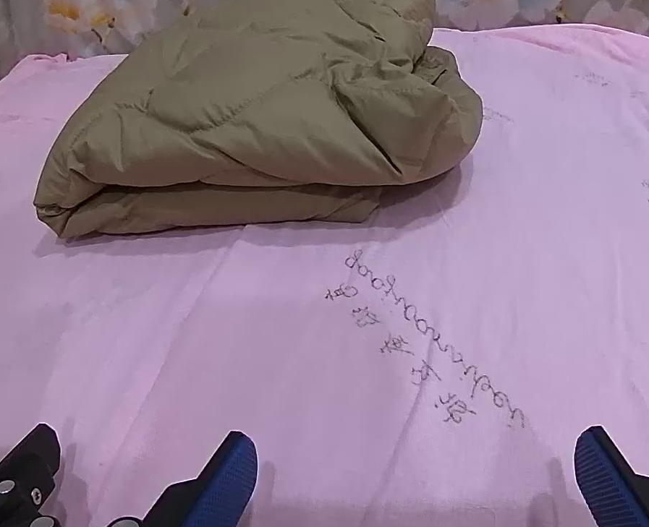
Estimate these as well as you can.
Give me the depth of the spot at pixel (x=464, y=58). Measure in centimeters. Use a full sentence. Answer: The distance between the lens and the spot at pixel (x=464, y=58) is 47.2 centimeters.
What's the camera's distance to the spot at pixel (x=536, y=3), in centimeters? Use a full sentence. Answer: The distance from the camera to the spot at pixel (x=536, y=3) is 52.6 centimeters.
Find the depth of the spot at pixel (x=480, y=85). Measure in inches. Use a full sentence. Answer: The spot at pixel (x=480, y=85) lies at roughly 16.2 inches from the camera.
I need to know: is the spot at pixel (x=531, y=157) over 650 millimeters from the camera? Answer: no
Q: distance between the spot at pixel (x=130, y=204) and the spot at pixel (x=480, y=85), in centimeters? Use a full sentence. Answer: The 3D distance between the spot at pixel (x=130, y=204) and the spot at pixel (x=480, y=85) comes to 34.6 centimeters.
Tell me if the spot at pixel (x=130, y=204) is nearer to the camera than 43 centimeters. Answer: yes
